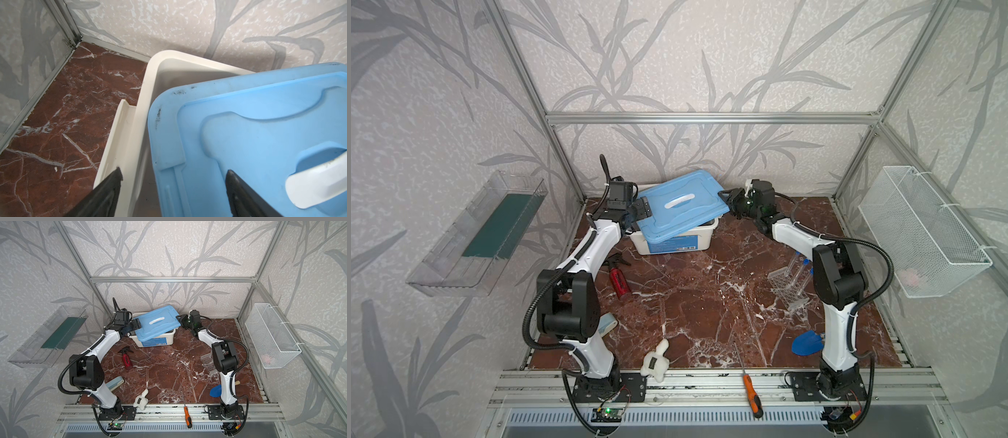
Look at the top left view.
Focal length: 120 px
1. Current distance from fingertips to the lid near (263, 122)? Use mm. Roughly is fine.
115
